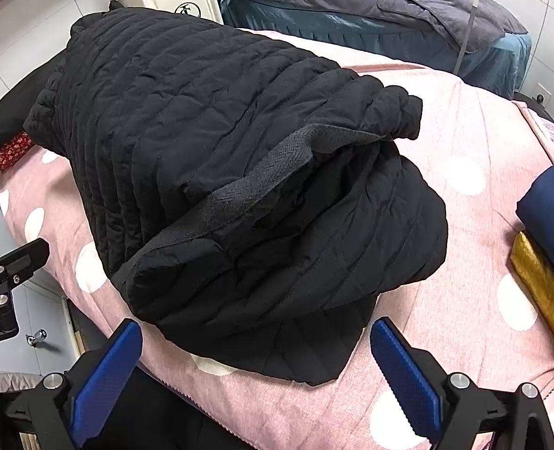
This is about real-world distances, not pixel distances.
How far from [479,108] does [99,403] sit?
1.828ft

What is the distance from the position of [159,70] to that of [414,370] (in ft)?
0.746

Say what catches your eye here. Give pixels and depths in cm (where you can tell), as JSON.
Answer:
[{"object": "jacket", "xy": [237, 195], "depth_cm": 13.6}, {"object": "bedcover", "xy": [468, 309]}, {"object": "woven dark band", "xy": [256, 177]}, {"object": "gold-yellow cloth", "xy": [553, 304]}]

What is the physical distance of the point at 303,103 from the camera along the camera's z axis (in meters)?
0.162

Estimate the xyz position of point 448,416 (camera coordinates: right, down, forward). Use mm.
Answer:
(48, 50, 55)

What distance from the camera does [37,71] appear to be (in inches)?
16.00

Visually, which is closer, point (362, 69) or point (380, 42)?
point (362, 69)

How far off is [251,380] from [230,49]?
0.944 feet

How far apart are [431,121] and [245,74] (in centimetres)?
30.2

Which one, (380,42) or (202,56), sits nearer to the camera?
(202,56)

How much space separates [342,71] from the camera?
0.192 m

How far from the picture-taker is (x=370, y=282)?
0.593ft

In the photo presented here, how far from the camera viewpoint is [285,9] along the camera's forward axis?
3.541ft

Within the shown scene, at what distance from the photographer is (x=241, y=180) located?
13.9 cm

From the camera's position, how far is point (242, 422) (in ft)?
0.788

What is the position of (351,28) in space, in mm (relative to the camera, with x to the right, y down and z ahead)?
(296, -750, 894)

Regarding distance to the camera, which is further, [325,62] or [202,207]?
[325,62]

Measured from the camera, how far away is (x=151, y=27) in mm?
199
